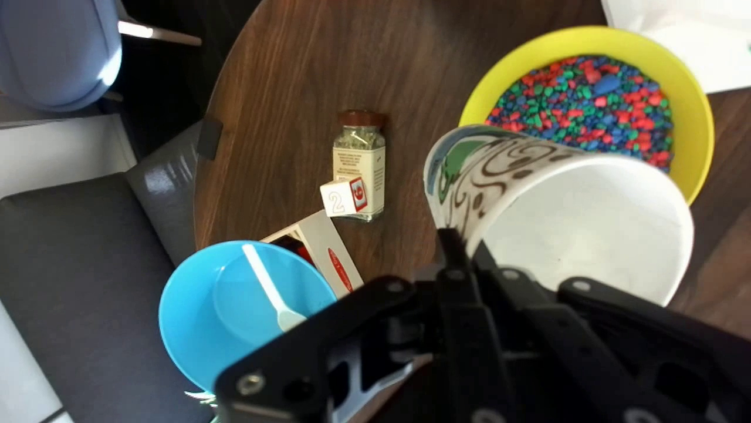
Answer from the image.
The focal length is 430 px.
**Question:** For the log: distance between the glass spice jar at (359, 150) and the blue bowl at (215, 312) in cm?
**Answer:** 24.3 cm

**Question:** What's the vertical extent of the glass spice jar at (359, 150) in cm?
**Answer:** 4.5 cm

